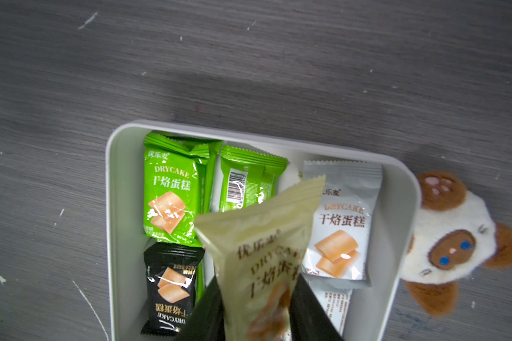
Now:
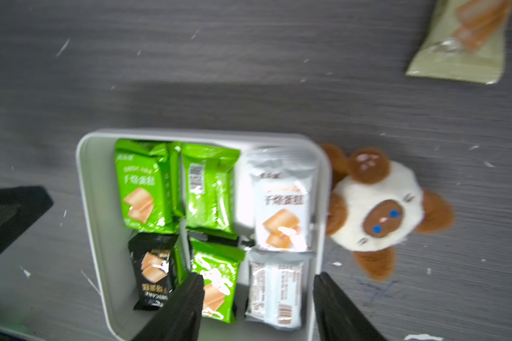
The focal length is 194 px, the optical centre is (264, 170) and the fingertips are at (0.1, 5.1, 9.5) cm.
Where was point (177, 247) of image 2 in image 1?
[201, 263]
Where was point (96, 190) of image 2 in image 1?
[122, 190]
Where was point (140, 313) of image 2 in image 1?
[148, 337]
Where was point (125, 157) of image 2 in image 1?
[158, 155]
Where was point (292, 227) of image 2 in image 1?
[348, 252]
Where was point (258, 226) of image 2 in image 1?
[310, 247]
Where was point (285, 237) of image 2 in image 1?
[339, 263]
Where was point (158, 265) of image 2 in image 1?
[180, 283]
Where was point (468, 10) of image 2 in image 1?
out of view
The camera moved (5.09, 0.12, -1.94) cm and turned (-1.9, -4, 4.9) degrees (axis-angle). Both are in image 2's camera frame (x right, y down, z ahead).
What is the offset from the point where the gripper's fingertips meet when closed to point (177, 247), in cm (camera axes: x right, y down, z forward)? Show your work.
Match in image 1: (201, 263)
Lens distortion: small
With the camera's turn undone = (201, 263) rotated by (1.9, 4, -4.9) degrees = (224, 258)
Disparity in x = 224 − 177 = 47 px
Pixels from centre = 224 − 264 = -40 px
Depth = (focal length × move right − pixels from centre × move ahead) / disparity = (194 × 5.09 − (-40) × (-1.94)) / 47 = (987.46 − 77.6) / 47 = 909.86 / 47 = 19.4 cm
Right of the camera ≈ -8.7 cm
Down from the camera ≈ 7.1 cm
From the fingertips = (right, down, depth) − fingertips = (-8.7, 7.1, 19.4) − (0.1, 5.1, 9.5) = (-8.8, 2.0, 9.9) cm
Between the fingers? no
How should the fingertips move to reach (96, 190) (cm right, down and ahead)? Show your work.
Match in image 1: (122, 190)
Lens distortion: small
With the camera's turn undone = (122, 190) rotated by (1.9, 4, -4.9) degrees = (144, 194)
Disparity in x = 144 − 96 = 48 px
Pixels from centre = 144 − 264 = -120 px
Depth = (focal length × move right − pixels from centre × move ahead) / disparity = (194 × 5.09 − (-120) × (-1.94)) / 48 = (987.46 − 232.8) / 48 = 754.66 / 48 = 15.7 cm
Right of the camera = (x − centre x) × depth / focal length = (96 − 264) × 15.7 / 194 = -13.6 cm
Down from the camera = (y − centre y) × depth / focal length = (190 − 170) × 15.7 / 194 = 1.6 cm
From the fingertips = (right, down, depth) − fingertips = (-13.6, 1.6, 15.7) − (0.1, 5.1, 9.5) = (-13.7, -3.5, 6.2) cm
Between the fingers? no
